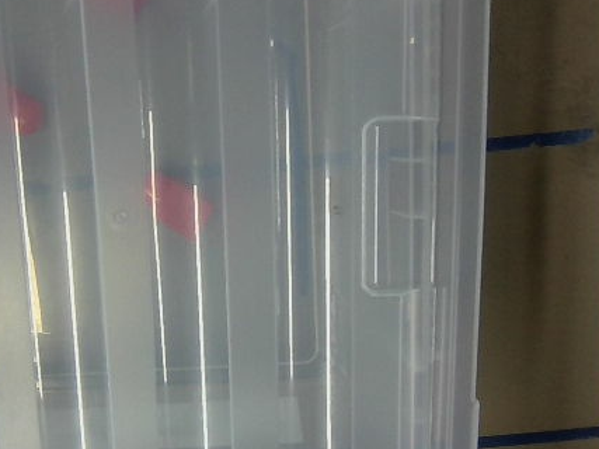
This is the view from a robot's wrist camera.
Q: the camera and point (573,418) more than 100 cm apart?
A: no
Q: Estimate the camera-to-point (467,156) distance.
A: The camera is 31.0 cm from point (467,156).
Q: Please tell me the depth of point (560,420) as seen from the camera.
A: The camera is 53.4 cm from point (560,420).
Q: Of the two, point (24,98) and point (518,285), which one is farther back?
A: Point (518,285) is further.
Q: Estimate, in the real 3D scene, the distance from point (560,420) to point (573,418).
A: Approximately 1.0 cm.
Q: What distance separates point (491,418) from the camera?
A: Looks like 53.2 cm.
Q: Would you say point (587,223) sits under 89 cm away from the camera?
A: yes
